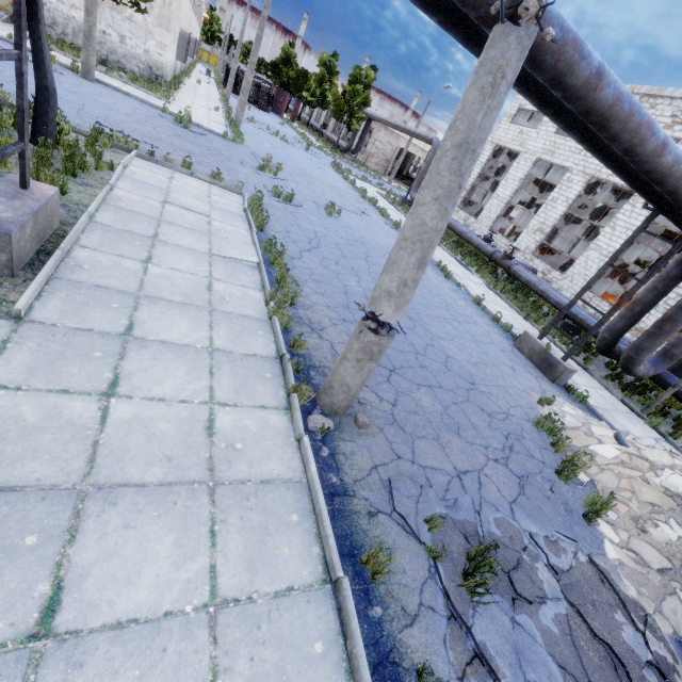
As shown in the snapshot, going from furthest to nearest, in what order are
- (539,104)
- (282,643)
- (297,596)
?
(539,104), (297,596), (282,643)

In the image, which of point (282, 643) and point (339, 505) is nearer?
point (282, 643)

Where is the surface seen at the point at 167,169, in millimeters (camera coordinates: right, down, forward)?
(-4979, -4918, 9805)

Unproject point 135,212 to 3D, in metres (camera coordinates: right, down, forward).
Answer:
(-4.16, -2.60, 6.91)

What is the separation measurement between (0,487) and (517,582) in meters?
4.96

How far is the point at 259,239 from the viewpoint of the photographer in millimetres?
8688

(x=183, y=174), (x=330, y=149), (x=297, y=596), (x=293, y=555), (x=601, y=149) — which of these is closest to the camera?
(x=297, y=596)

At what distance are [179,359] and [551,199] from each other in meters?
24.9

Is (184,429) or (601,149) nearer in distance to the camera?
(184,429)

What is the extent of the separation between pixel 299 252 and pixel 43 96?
6023 millimetres

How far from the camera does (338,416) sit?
4750 millimetres

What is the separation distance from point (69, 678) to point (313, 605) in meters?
1.61

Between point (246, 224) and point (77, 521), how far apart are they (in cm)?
796

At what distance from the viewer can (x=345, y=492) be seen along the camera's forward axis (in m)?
3.84

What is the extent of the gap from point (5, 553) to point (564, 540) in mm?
6030

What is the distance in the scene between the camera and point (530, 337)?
416 inches

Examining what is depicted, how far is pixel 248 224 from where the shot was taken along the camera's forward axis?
30.1 feet

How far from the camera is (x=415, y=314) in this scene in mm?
9289

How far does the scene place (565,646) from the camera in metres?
3.53

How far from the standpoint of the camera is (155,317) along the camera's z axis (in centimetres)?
474

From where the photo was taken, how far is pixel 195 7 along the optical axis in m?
39.4

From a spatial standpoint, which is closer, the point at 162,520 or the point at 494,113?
the point at 162,520

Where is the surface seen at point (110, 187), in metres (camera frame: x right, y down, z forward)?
(-4.75, -3.17, 7.02)
